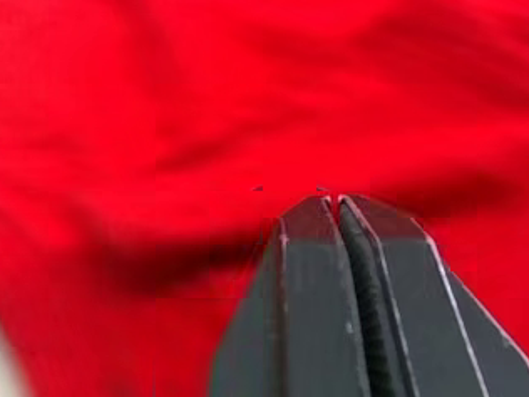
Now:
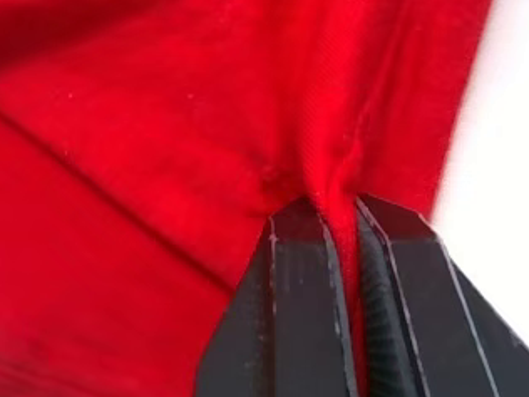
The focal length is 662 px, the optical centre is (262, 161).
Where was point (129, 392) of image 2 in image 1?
out of view
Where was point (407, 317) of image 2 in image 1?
on the gripper
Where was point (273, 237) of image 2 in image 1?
on the gripper
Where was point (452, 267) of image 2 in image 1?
on the gripper
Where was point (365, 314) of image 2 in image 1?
on the gripper
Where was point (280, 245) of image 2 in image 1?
on the gripper
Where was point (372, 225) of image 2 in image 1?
on the gripper
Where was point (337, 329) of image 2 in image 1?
on the gripper
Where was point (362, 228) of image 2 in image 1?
on the gripper
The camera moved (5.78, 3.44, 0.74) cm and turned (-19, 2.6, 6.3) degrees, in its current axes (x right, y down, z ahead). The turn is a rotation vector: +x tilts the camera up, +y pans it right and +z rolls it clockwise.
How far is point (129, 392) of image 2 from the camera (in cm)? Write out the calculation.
In image 1: out of view, so can't triangulate
Estimated depth ≈ 9.5 cm
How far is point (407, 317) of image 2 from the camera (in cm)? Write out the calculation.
In image 1: it moves with the camera, so can't triangulate
Estimated depth ≈ 6.6 cm
